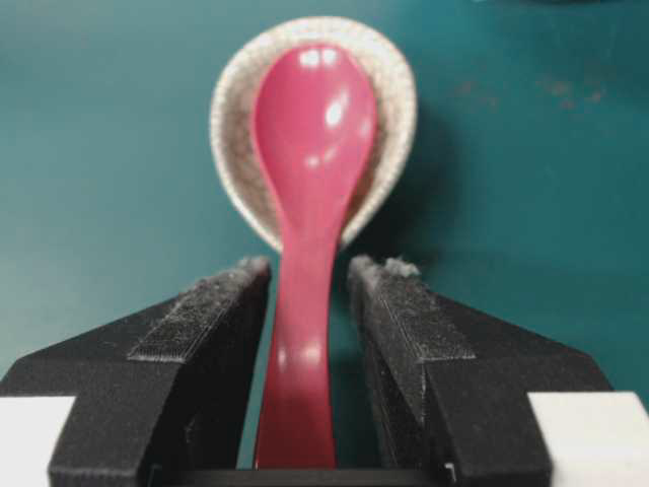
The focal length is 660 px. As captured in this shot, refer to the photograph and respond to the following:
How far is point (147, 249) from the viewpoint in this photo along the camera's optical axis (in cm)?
21.3

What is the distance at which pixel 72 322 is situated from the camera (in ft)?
0.661

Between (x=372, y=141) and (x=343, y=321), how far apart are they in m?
0.054

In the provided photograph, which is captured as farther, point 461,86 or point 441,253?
point 461,86

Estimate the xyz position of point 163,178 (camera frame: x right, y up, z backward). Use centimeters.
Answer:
(-5.4, 2.6, -22.7)

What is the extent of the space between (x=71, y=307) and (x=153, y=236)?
34 mm

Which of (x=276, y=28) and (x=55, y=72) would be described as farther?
(x=55, y=72)

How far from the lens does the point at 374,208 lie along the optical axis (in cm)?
18.6

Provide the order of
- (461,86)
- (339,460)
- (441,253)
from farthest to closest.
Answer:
1. (461,86)
2. (441,253)
3. (339,460)

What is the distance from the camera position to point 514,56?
240 millimetres

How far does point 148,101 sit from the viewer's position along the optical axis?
0.247 m

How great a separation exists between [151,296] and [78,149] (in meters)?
0.071

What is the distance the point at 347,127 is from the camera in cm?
20.1

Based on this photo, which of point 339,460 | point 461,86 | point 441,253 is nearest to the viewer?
point 339,460

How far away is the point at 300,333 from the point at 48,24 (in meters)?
0.194

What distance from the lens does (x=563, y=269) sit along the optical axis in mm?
195

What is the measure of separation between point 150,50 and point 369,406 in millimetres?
167

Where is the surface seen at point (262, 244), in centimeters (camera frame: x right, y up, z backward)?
(-1.9, 0.3, -21.0)

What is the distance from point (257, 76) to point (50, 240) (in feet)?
0.287

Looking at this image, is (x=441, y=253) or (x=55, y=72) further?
(x=55, y=72)

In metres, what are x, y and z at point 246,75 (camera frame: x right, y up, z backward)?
(-0.024, 0.058, -0.214)

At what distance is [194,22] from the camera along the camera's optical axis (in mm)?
267

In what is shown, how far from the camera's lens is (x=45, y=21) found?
0.903 feet
